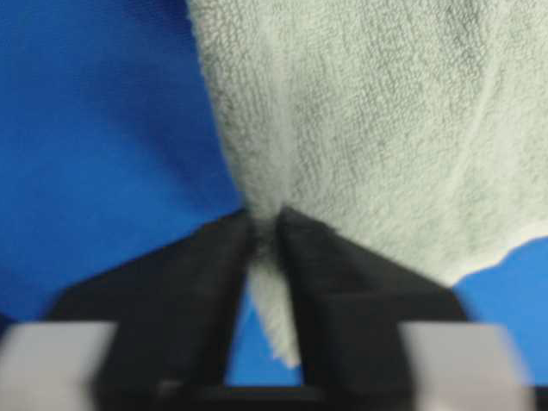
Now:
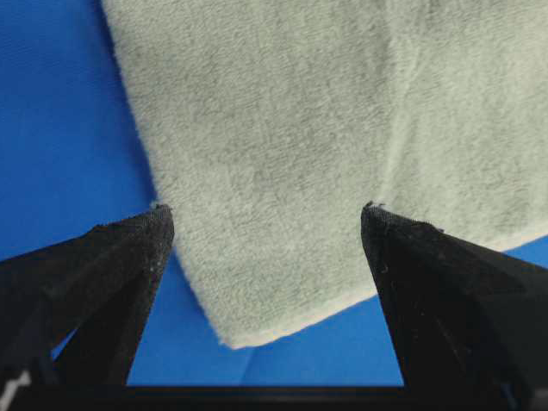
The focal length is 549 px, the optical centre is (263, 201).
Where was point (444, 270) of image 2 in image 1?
on the gripper
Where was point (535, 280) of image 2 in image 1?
on the gripper
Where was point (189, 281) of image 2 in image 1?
hidden
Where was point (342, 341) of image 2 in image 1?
hidden
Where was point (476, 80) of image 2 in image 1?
out of view
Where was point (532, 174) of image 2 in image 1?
out of view
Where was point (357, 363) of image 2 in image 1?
hidden
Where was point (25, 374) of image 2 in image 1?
on the gripper
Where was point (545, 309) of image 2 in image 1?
on the gripper
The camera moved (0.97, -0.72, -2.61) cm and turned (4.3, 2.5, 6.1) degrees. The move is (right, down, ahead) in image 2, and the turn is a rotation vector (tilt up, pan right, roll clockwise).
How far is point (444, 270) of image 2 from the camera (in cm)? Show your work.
In image 1: it moves with the camera, so can't triangulate
Estimated depth ≈ 10.5 cm
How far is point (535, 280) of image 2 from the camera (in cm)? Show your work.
In image 1: it moves with the camera, so can't triangulate
Estimated depth ≈ 9.8 cm
